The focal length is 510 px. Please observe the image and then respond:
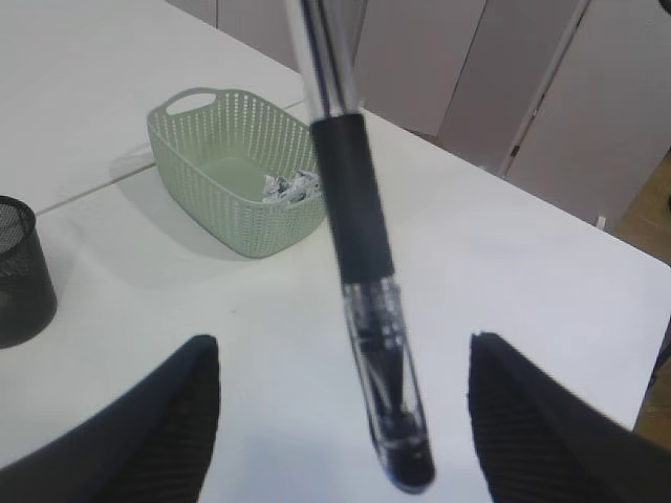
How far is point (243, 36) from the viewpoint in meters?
1.462

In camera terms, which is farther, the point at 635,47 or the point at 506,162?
the point at 506,162

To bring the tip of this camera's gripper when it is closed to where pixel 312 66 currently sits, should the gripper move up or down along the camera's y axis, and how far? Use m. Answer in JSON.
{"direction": "up", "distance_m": 0.059}

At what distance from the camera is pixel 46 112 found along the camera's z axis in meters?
0.693

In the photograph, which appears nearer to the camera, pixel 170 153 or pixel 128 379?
pixel 128 379

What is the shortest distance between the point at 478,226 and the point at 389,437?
60.3cm

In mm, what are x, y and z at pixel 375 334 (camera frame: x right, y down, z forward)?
(7, 17, 86)

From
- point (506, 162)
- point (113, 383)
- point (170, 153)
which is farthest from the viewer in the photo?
point (506, 162)

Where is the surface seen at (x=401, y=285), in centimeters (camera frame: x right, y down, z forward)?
(7.1, 5.6, 56.4)

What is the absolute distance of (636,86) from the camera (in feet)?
4.921

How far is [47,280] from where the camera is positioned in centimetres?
44.7

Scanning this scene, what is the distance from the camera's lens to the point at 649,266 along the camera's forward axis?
0.664 m

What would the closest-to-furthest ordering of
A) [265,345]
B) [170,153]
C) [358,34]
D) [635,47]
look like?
[265,345], [170,153], [635,47], [358,34]

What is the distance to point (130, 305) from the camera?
1.600 ft

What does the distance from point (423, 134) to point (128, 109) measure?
5.387ft

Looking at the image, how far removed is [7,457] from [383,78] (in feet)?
6.326

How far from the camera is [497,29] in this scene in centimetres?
175.5

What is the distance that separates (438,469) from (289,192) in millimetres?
300

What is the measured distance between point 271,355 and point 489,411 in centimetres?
38.4

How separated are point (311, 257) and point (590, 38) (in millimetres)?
1312

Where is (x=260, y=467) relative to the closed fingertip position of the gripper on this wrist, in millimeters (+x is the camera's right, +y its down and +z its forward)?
(-60, 147, 276)

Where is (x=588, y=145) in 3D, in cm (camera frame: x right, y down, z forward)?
(81.2, -28.8, 167.1)

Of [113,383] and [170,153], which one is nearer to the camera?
[113,383]

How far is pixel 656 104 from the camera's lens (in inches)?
59.21

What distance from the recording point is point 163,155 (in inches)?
22.01

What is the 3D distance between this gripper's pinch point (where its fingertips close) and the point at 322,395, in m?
0.347

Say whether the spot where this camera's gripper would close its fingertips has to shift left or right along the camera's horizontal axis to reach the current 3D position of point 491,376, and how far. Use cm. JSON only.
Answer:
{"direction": "right", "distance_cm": 2.9}
